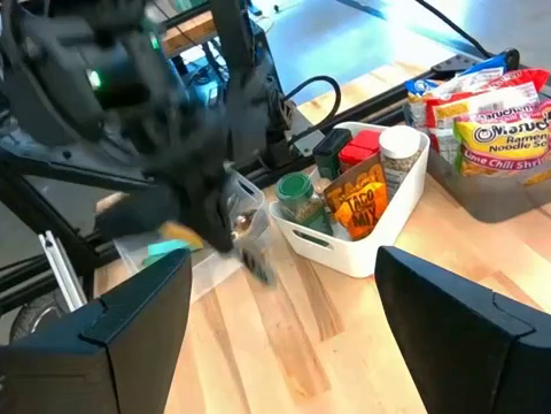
[INFO] measured distance the white bin at pixel 350,246 to pixel 218,222 (cm): 15.5
[INFO] further back: the white bin at pixel 350,246 or pixel 279,165: pixel 279,165
[INFO] farther item, pixel 394,17 vs pixel 264,286: pixel 394,17
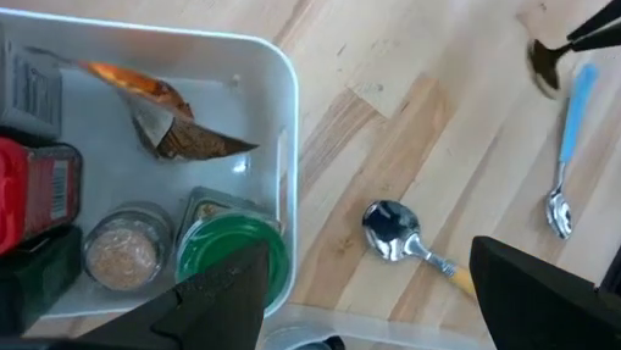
[INFO] measured distance pixel 21,43 to pixel 25,293 (cm): 11.0
[INFO] further back: the white bin at pixel 277,120 or pixel 25,293: white bin at pixel 277,120
[INFO] farther item, pixel 21,43 vs pixel 461,346: pixel 461,346
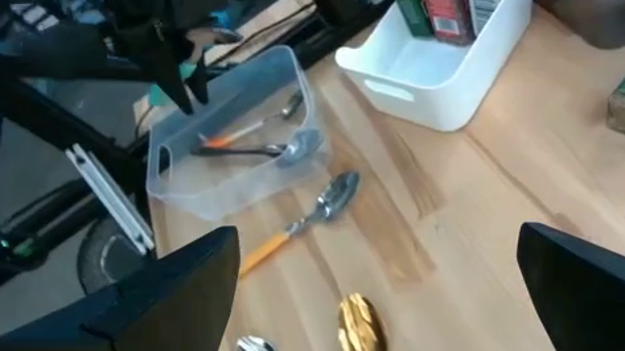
[INFO] measured distance pixel 586,327 to pixel 555,122 (cm): 35.5
[INFO] further back: pixel 407,77 or pixel 42,209: pixel 42,209
[INFO] farther item, pixel 555,122 vs pixel 253,17: pixel 253,17
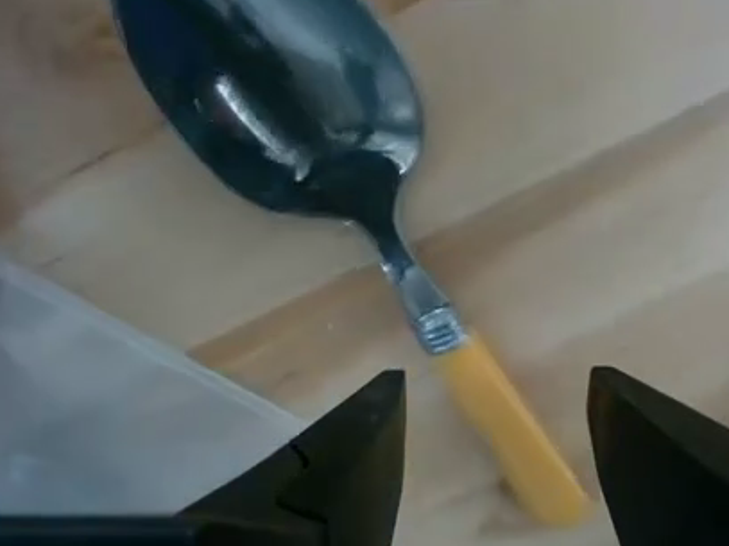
[INFO] measured distance the metal spoon at pixel 273,79 to pixel 264,405 (cm): 8.6
[INFO] further back: pixel 264,405 or the metal spoon at pixel 273,79: pixel 264,405
[INFO] farther item, pixel 488,25 vs pixel 4,326: pixel 4,326
